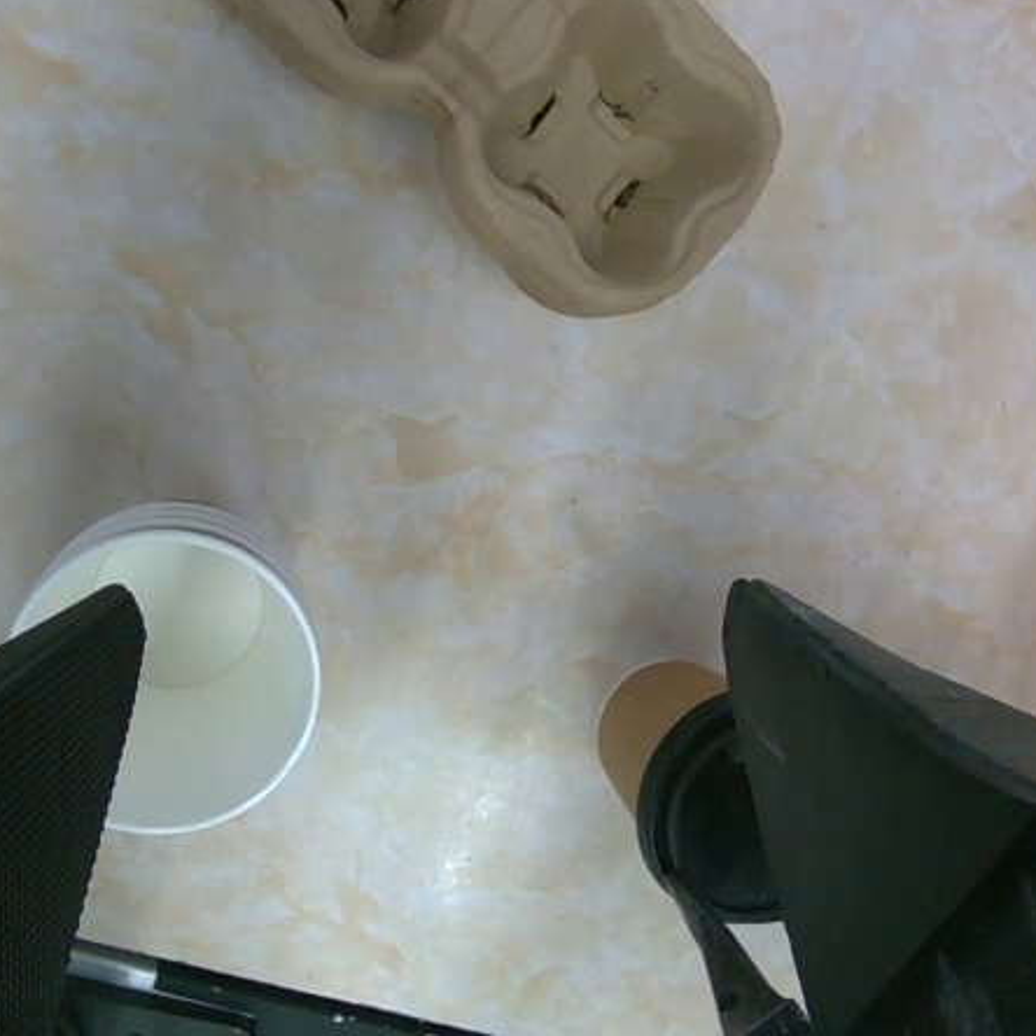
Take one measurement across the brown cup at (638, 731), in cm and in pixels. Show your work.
Actual size: about 5.7 cm
Endpoints: (606, 774), (689, 664)
Apparent size = sqrt((689 - 606)^2 + (774 - 664)^2) = 138 px
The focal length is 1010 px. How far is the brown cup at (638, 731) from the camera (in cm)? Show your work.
Distance = focal length * actual size / apparent size = 1010 * 5.7 / 138 = 41.7 cm
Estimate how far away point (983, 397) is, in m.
0.473
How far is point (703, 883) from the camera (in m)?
0.359
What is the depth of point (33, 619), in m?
0.273
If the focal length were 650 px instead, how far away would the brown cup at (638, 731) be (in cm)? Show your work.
Distance = focal length * actual size / apparent size = 650 * 5.7 / 138 = 26.8 cm
